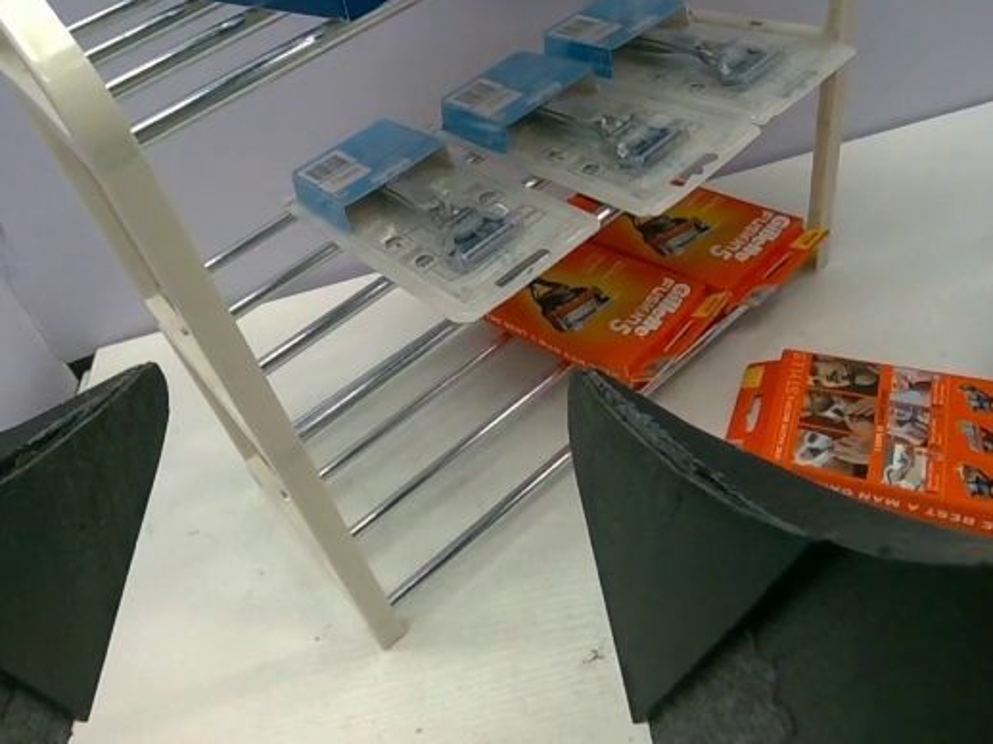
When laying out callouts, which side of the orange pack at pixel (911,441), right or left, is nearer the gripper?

left

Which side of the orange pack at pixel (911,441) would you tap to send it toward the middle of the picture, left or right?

right

